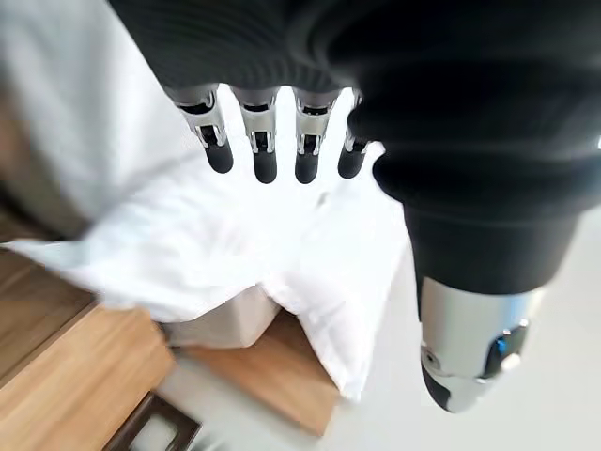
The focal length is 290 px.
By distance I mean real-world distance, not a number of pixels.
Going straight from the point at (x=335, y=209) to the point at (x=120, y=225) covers 574 mm.
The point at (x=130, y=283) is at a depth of 342 mm.
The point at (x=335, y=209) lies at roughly 822 mm from the camera.
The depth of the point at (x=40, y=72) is 267 mm.
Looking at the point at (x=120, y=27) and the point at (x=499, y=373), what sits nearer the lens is the point at (x=499, y=373).
